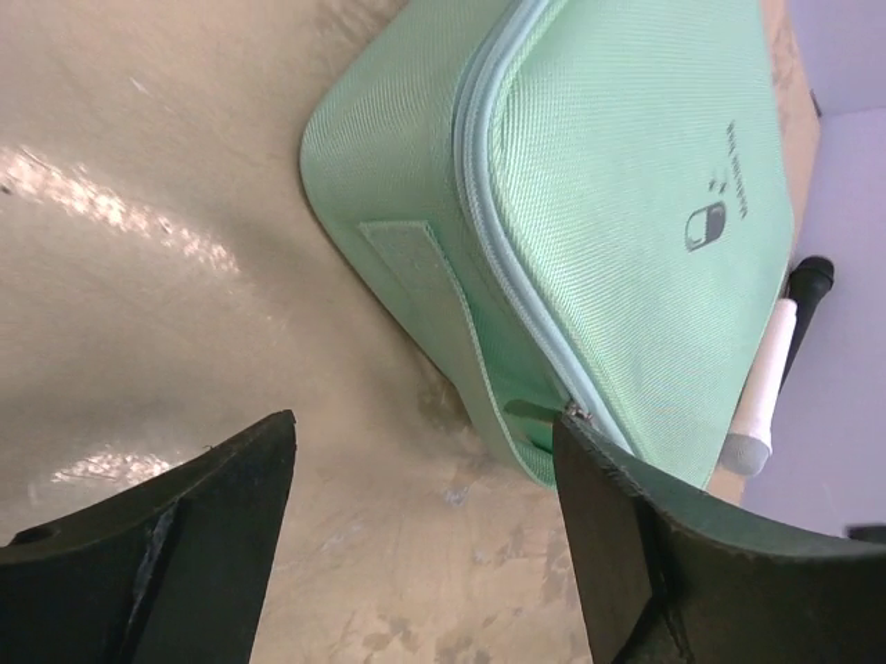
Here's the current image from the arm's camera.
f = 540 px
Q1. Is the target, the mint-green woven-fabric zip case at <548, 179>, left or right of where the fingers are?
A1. I'd say right.

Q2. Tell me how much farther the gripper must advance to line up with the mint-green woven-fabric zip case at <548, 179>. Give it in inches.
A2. 2.3 in forward.

